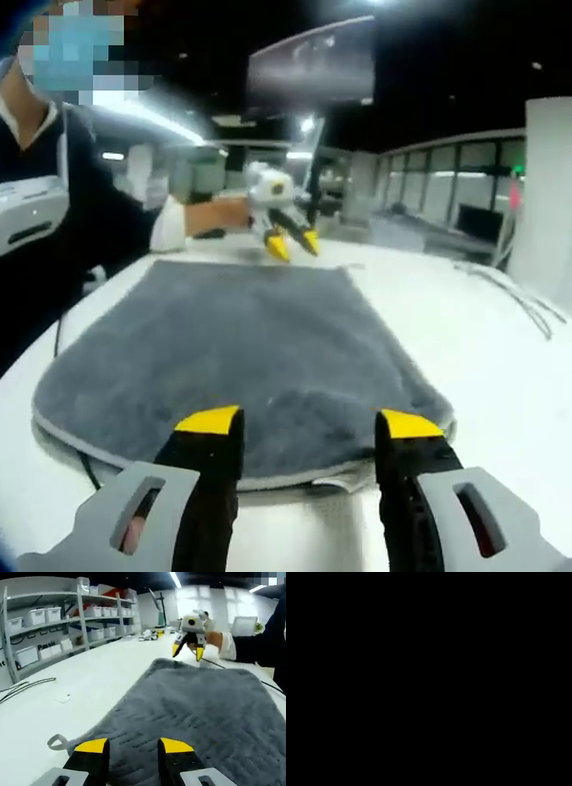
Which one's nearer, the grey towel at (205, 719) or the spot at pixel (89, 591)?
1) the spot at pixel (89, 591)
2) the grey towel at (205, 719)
2)
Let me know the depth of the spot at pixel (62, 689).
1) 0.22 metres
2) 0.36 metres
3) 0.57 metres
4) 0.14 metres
2)
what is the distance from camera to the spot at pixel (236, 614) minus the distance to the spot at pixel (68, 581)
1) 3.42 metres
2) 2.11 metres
2)
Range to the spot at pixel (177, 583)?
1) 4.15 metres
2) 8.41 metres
1)
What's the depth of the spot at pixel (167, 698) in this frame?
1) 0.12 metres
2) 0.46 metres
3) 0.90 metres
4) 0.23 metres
4)
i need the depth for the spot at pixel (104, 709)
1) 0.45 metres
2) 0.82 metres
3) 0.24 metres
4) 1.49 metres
3)
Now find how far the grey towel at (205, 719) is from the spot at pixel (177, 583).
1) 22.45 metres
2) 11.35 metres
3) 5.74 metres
3)
